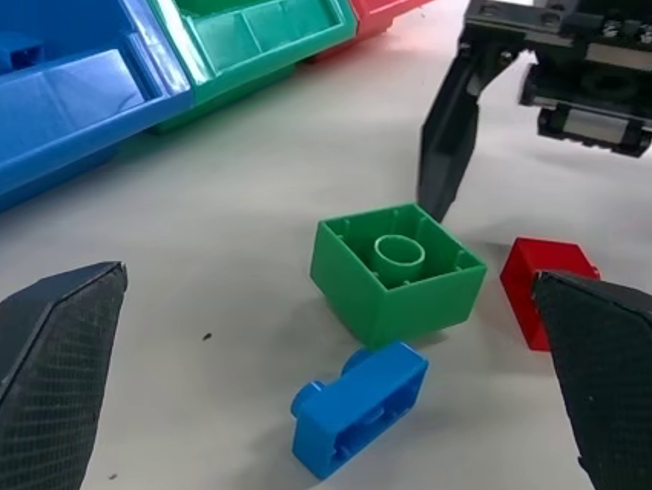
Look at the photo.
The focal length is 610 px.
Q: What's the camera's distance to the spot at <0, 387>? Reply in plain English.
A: In this image, the depth of the spot at <0, 387> is roughly 60 millimeters.
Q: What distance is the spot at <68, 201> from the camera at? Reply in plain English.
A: The spot at <68, 201> has a depth from the camera of 199 millimeters.
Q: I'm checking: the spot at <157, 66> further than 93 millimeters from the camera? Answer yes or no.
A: Yes
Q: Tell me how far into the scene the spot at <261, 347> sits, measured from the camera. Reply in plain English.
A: The distance between the lens and the spot at <261, 347> is 161 millimeters.
